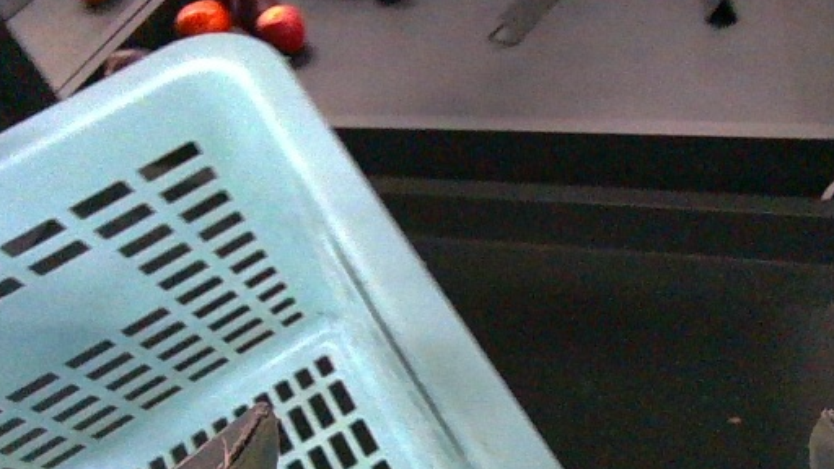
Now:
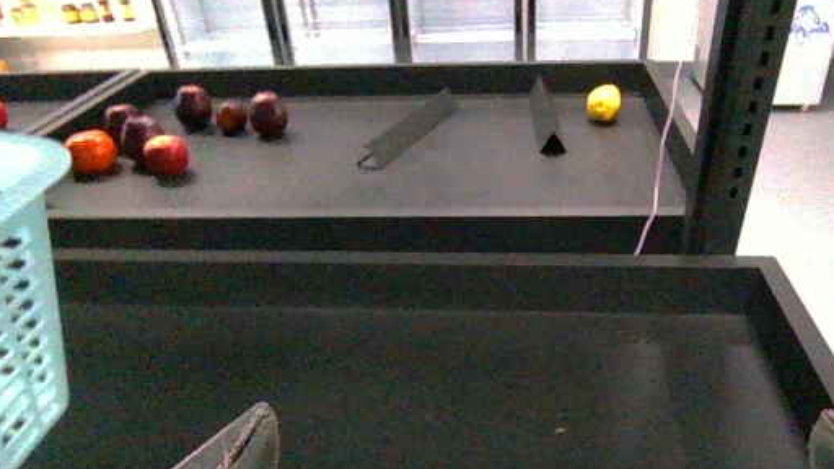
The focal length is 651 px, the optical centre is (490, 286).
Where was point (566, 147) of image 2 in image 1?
[739, 12]
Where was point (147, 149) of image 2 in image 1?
[261, 23]
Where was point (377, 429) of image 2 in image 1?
[531, 401]
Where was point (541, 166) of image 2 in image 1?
[710, 42]
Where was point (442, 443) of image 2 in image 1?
[602, 425]
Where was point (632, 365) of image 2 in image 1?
[821, 337]
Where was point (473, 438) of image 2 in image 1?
[636, 422]
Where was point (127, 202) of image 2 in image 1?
hidden
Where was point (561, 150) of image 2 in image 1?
[733, 18]
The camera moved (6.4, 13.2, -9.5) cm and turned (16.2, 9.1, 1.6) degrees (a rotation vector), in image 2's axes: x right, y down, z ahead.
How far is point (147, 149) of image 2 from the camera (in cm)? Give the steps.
In image 1: (261, 23)
Lens distortion: small
With the camera's turn undone = (261, 23) rotated by (-16.2, -9.1, -1.6) degrees = (153, 217)
Parallax in y = 217 - 149 = 68 px
Pixels from centre = 217 - 286 = -69 px
Depth = (focal length * move down - pixels from centre * move ahead) / parallax = (651 * 13.2 - (-69) * (-9.5)) / 68 = (8593.2 - 655.5) / 68 = 7937.7 / 68 = 116.7 cm
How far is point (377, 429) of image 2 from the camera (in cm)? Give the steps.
In image 1: (531, 401)
Lens distortion: small
With the camera's turn undone = (531, 401) rotated by (-16.2, -9.1, -1.6) degrees = (432, 608)
Parallax in y = 608 - 429 = 179 px
Pixels from centre = 608 - 286 = 322 px
Depth = (focal length * move down - pixels from centre * move ahead) / parallax = (651 * 13.2 - 322 * (-9.5)) / 179 = (8593.2 - (-3059)) / 179 = 11652.2 / 179 = 65.1 cm
